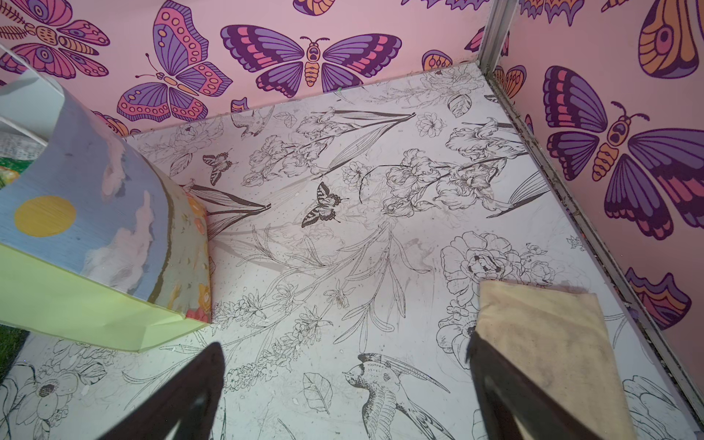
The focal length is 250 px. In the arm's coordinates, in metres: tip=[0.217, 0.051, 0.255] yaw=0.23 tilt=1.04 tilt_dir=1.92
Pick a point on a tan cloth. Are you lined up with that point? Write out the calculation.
Tan cloth: pixel (546, 327)
Going straight down, the gripper lands at: (385, 375)
Error right in the picture: about 0.188 m
Error up in the picture: about 0.045 m
Picture right, in the arm's axes = (cos(yaw), sin(yaw)) = (cos(0.23), sin(0.23)) = (0.974, 0.228)
Picture up, in the arm's axes = (-sin(yaw), cos(yaw)) = (-0.228, 0.974)
Move = error right * picture right + error up * picture up = 0.188 * (0.974, 0.228) + 0.045 * (-0.228, 0.974) = (0.173, 0.087) m
Goal = tip + move = (0.217, 0.051) + (0.173, 0.087) = (0.390, 0.138) m
Length of the move = sqrt(0.173^2 + 0.087^2) = 0.194 m
Lined up (within 0.02 m)? 0.194 >= 0.02, so no
